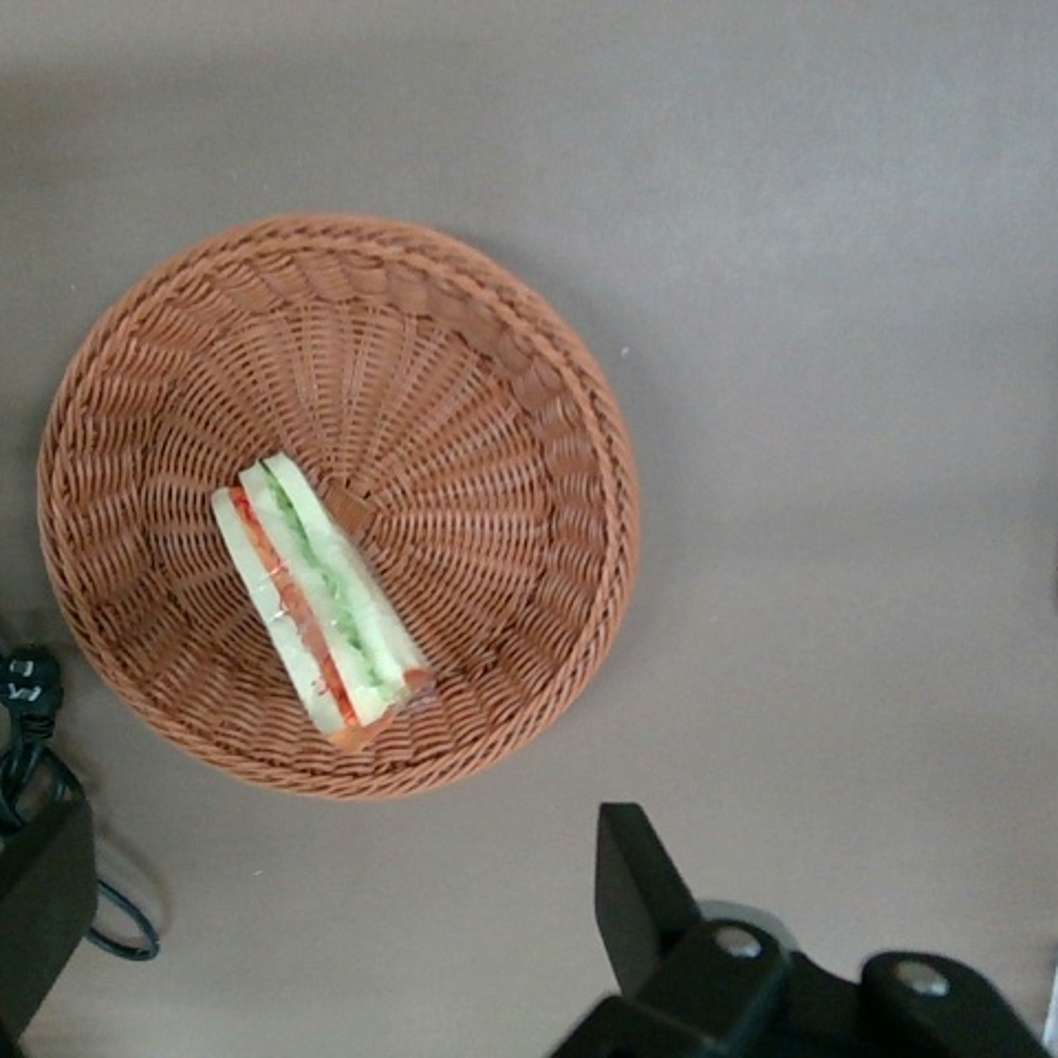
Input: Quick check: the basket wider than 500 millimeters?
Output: No
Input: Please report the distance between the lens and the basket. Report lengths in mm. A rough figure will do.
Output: About 429 millimeters
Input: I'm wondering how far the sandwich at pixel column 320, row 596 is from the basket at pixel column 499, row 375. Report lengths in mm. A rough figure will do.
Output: About 142 millimeters
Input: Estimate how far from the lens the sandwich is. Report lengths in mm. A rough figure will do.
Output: About 391 millimeters
